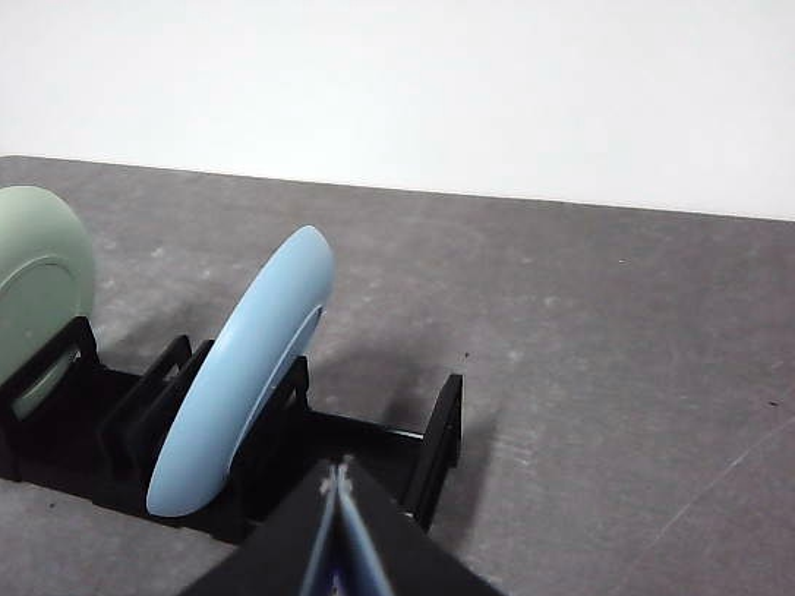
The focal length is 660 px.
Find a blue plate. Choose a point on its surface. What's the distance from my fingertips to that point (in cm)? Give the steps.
Where the fingertips would meet: pixel (337, 476), depth: about 13.4 cm
Blue plate: pixel (270, 328), depth: about 32.9 cm
Forward = object depth - fingertip depth = 32.9 - 13.4 = 19.5 cm
Right of the fingertips: about -3.4 cm
Down from the fingertips: about -3.6 cm
Straight-line distance = sqrt(forward^2 + right^2 + down^2) = sqrt(19.5^2 + (-3.4)^2 + (-3.6)^2) = 20.1 cm
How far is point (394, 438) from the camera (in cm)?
47.3
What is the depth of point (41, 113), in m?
0.940
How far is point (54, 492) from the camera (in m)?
0.484
